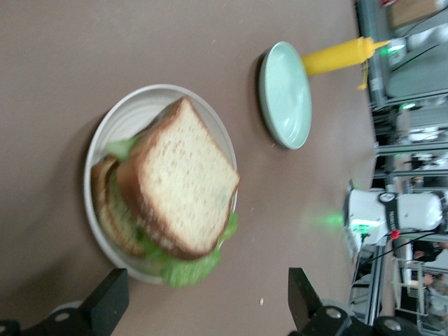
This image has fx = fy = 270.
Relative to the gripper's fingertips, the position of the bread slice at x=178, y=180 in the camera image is higher.
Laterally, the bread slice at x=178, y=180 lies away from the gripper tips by 3.1cm to the left.
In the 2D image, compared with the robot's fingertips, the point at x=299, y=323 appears lower.
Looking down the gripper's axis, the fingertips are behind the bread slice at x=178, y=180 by 7.4cm.
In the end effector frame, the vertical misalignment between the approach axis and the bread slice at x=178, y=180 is 4.8cm up.
